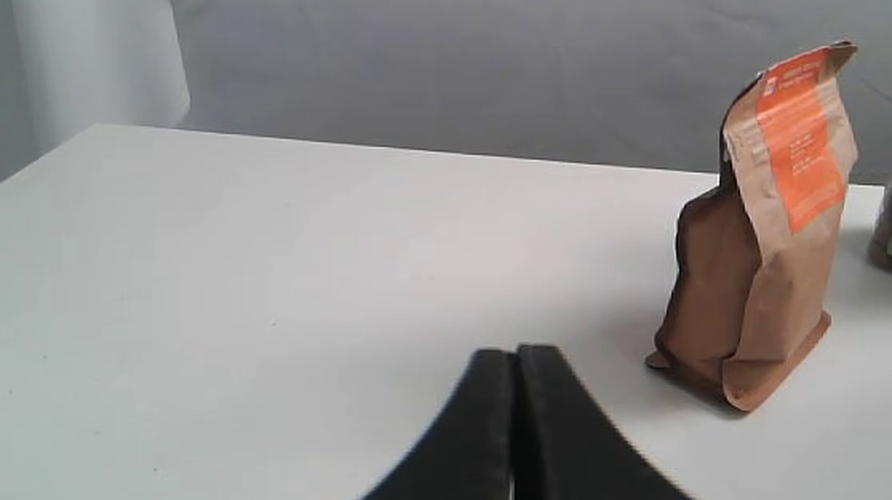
- Ignoring left-right and up-down, how far ahead of the fingers along the gripper's axis is the orange-labelled pouch near x=760, y=238? Answer in a sentence.
- The approach-axis offset between the TCP and the orange-labelled pouch near x=760, y=238 is 233 millimetres.
- Side offset from my fingertips to the orange-labelled pouch near x=760, y=238? Answer in a sentence.
- Relative to the jaws, the side-to-side position of the orange-labelled pouch near x=760, y=238 is 113 millimetres right.
